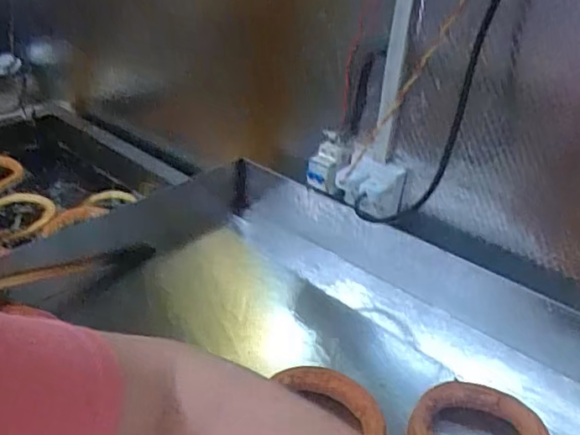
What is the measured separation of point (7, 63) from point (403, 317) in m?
1.42

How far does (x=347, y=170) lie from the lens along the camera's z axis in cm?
86.6

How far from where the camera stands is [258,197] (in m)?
1.15

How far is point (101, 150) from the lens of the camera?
1.50 metres

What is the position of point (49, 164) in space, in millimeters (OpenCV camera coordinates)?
(-729, -161, 1627)

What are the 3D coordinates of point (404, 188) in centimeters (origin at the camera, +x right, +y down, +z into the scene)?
(17.5, -4.4, 84.9)

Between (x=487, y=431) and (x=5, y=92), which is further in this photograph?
(x=5, y=92)

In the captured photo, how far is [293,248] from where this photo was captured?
3.236 ft

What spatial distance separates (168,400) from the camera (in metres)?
0.32

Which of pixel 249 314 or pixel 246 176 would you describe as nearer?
pixel 249 314

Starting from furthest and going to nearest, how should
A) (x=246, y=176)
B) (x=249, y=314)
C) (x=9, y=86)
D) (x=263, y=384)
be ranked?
(x=9, y=86) > (x=246, y=176) > (x=249, y=314) > (x=263, y=384)

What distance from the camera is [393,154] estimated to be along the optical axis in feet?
2.74

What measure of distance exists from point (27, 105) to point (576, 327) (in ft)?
5.15

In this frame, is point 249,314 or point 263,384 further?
point 249,314

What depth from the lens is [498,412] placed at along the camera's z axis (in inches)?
25.73

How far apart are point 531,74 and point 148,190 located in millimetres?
944

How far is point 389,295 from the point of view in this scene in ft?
2.86

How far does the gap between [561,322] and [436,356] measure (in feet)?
0.61

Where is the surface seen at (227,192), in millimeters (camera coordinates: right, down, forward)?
(-136, -54, 1188)

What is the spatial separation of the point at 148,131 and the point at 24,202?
0.34 m

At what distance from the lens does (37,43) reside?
1.53m

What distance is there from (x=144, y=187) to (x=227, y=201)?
29.7 centimetres

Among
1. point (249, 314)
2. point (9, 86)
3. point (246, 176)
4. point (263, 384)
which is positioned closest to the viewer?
point (263, 384)
